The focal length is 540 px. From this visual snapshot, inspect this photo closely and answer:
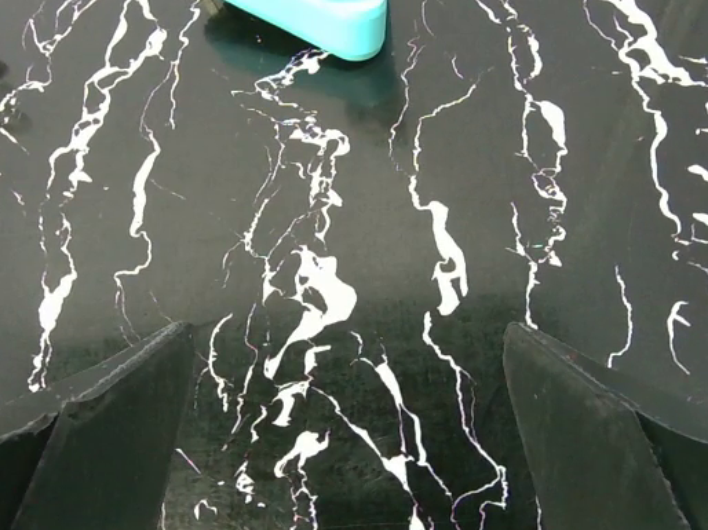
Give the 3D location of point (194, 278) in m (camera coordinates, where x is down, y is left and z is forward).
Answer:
(0.006, 0.070, 0.238)

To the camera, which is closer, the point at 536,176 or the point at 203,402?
the point at 203,402

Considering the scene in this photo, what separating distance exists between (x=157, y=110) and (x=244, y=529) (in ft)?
0.695

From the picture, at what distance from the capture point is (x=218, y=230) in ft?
0.812

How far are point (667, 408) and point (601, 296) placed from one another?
12.8 centimetres

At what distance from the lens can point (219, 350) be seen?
0.222 m

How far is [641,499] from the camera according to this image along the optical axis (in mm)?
79

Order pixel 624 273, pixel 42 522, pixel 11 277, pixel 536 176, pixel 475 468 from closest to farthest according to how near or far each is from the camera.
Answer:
pixel 42 522
pixel 475 468
pixel 624 273
pixel 536 176
pixel 11 277

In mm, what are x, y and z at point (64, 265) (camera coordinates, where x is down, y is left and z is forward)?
(0, 137, 253)

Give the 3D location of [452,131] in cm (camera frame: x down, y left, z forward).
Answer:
(-6.2, -4.6, 25.2)

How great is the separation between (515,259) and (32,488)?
185 mm

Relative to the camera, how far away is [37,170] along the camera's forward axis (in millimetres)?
283

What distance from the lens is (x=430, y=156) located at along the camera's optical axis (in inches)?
9.75

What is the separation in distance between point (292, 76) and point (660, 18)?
0.185 meters

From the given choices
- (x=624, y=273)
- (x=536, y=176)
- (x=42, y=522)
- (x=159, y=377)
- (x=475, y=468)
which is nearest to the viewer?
(x=42, y=522)

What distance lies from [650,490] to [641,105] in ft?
0.703

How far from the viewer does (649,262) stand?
0.689ft

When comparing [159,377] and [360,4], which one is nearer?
[159,377]

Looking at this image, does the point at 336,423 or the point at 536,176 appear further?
the point at 536,176

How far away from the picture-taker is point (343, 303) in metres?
0.222

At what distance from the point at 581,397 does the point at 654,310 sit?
0.126m

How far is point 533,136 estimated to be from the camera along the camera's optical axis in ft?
0.799

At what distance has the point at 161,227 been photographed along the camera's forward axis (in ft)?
0.831
